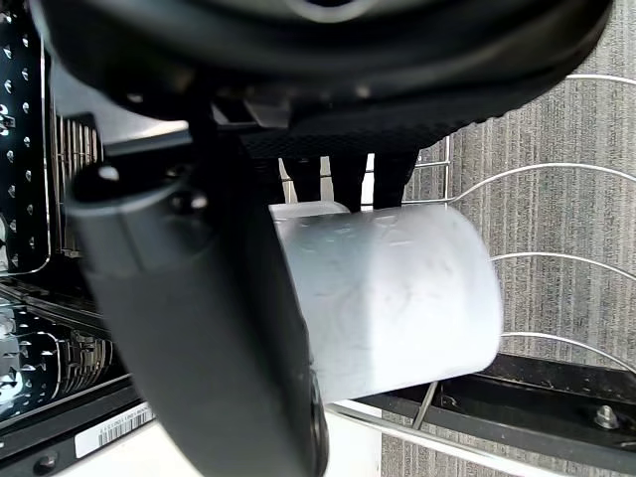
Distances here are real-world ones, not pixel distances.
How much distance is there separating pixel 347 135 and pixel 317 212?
55 millimetres

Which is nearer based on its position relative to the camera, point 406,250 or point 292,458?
point 292,458

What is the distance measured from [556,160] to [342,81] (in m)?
0.628

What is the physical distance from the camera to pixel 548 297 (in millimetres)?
535

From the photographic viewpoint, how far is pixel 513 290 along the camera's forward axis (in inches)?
22.15

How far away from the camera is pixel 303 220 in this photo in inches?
3.95

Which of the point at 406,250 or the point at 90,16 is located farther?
the point at 406,250

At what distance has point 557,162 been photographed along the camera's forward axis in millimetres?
526

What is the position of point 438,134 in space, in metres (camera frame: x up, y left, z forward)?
(0.035, -0.038, 0.098)

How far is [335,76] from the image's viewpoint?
0.197ft

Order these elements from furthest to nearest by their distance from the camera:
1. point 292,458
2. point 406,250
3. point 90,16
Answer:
point 406,250, point 292,458, point 90,16

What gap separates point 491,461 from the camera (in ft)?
0.400

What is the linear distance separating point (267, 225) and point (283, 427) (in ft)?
0.141

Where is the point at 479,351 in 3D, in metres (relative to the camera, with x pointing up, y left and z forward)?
(-0.033, -0.048, 0.092)

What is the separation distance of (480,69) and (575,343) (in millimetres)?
642

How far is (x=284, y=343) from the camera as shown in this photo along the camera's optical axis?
0.064m

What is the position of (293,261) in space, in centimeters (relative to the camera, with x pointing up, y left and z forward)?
(-0.6, 0.9, 8.8)

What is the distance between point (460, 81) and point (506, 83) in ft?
0.039

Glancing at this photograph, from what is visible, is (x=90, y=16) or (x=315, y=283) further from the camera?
(x=315, y=283)

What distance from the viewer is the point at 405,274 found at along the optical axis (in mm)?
89

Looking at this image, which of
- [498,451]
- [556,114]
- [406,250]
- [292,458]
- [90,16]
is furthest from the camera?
[556,114]

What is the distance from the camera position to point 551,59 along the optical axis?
6.4cm

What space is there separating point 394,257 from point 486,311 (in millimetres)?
32
